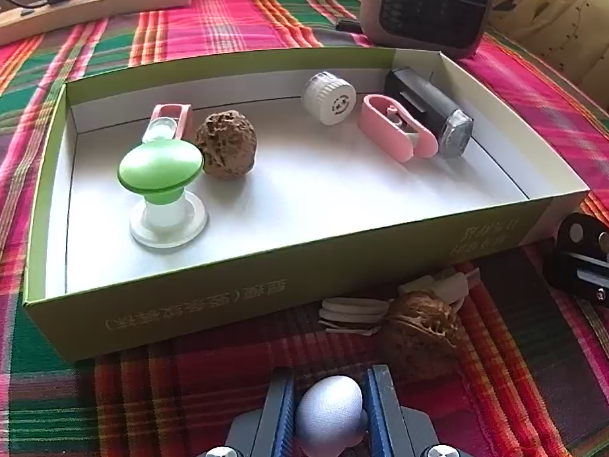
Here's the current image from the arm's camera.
From the viewpoint of this photo, the pink clip at (385,122) is 205 mm away.
In the real world, the longest dimension of the pink clip at (385,122) is about 47 mm.
The shallow green-sided cardboard box sits 108 mm from the camera.
